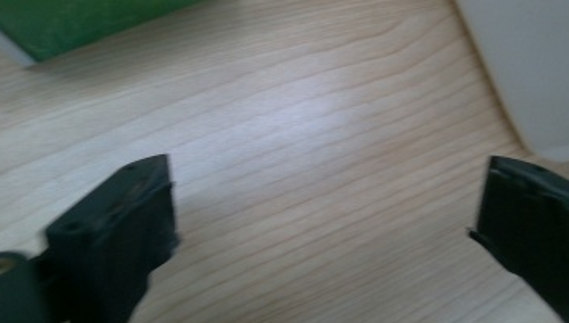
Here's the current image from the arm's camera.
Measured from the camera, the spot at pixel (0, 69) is 12.3 centimeters away.
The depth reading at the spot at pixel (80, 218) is 6.4 centimeters.
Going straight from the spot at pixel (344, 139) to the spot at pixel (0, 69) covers 12.7 centimeters.
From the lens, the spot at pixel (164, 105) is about 12.8 centimeters away.
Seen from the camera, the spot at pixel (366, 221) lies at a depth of 13.1 centimeters.
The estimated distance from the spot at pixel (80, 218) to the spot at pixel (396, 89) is 12.3 centimeters.
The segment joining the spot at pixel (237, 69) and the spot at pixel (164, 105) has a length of 3.1 centimeters.
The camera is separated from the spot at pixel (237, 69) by 13.5 centimeters.
